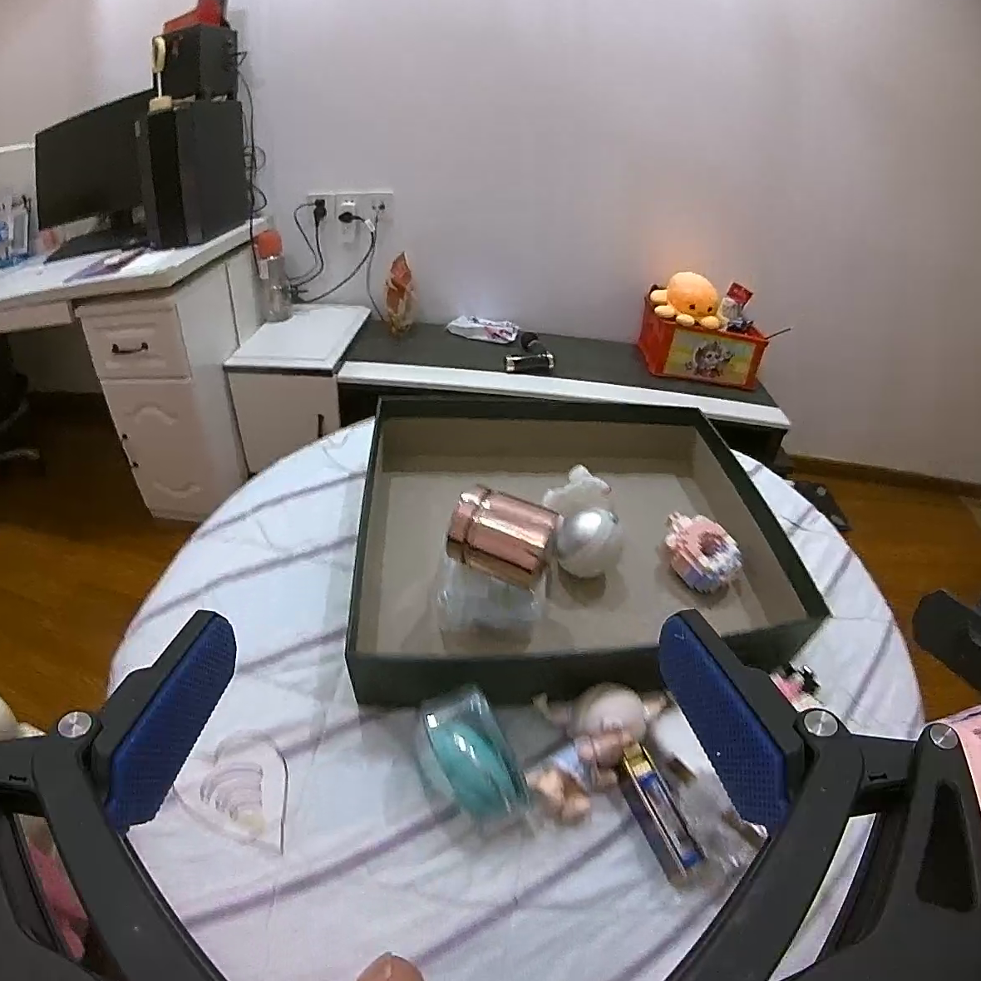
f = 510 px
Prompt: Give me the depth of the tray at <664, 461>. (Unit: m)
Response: 0.439 m

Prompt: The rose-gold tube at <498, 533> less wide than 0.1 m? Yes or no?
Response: yes

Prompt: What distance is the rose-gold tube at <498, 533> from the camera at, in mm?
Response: 263 mm

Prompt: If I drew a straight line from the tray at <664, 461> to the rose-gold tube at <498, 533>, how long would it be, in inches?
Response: 9.9 in

